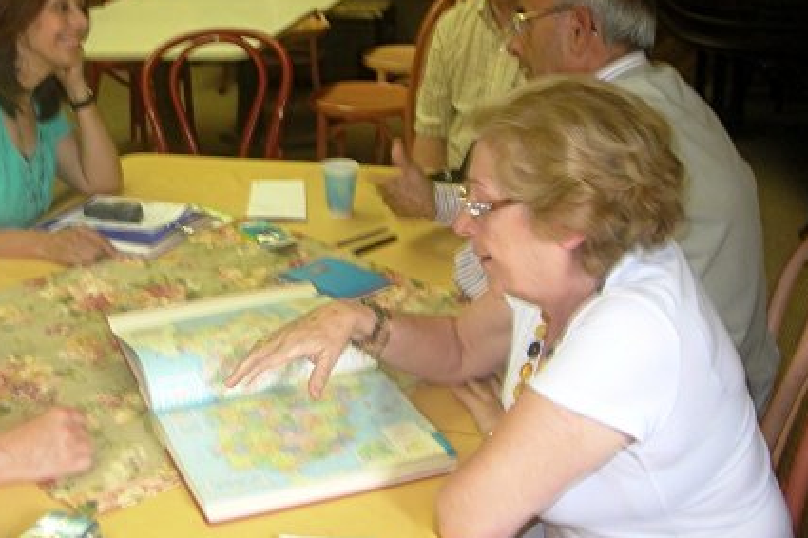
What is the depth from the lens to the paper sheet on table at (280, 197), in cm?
219.7
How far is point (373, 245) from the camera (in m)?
1.986
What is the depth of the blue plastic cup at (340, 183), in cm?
211.7
